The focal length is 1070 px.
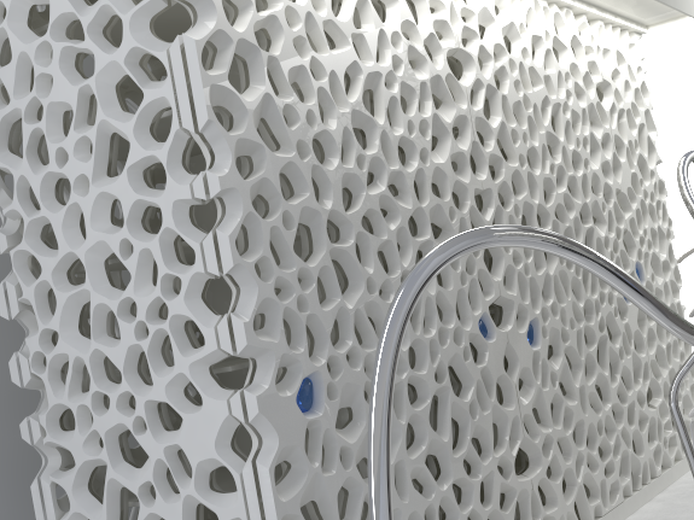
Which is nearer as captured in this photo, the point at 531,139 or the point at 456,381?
the point at 456,381

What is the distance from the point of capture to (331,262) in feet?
13.6

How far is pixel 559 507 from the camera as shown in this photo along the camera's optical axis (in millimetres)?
5521

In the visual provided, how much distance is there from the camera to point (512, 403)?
529cm

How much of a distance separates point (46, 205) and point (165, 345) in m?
0.76

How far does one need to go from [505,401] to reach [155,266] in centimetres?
208

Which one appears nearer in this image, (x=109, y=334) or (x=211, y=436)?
(x=211, y=436)

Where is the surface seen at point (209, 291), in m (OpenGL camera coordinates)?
(-0.64, -0.15, -4.96)

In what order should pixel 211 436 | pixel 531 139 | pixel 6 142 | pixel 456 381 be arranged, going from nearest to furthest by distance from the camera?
pixel 211 436
pixel 6 142
pixel 456 381
pixel 531 139

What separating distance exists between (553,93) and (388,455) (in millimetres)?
4144

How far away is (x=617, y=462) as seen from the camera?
6279mm

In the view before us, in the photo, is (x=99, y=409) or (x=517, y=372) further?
(x=517, y=372)

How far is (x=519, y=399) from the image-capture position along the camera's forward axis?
17.5 feet

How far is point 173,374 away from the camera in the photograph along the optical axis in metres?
3.85

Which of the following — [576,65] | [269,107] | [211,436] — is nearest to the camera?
[211,436]

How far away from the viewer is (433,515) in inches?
177

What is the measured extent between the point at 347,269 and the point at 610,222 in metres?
3.07

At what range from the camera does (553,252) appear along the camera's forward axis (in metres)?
2.93

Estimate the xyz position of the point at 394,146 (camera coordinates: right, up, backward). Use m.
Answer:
(0.20, 0.49, -4.71)

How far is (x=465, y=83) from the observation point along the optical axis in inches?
214

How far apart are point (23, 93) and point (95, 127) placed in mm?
453

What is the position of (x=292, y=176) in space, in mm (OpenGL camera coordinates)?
(-207, 315, -4104)

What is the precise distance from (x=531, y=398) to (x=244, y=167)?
2242 millimetres
